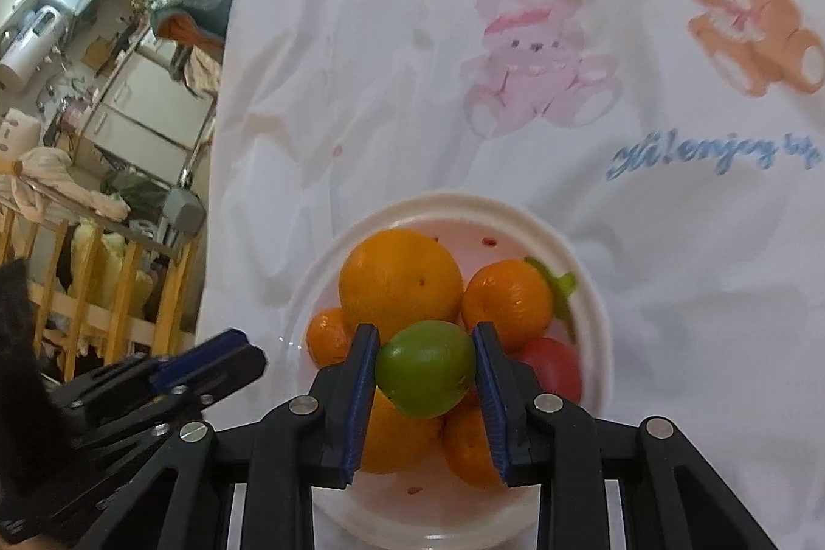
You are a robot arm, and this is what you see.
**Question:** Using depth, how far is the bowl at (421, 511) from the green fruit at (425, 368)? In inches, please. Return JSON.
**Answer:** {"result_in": 5}

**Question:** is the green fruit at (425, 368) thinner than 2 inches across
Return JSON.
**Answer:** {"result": true}

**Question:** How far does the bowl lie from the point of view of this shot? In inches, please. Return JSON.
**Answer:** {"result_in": 6}

